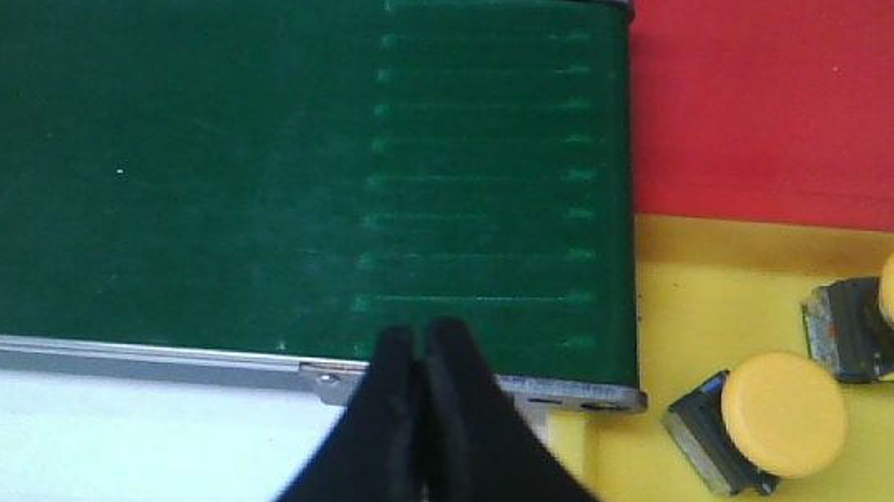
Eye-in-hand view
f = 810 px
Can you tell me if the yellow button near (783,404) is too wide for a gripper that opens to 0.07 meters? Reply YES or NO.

NO.

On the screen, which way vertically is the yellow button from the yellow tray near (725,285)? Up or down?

Down.

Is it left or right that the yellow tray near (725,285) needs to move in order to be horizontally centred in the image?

Left.

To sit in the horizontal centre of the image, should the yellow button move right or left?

Left.

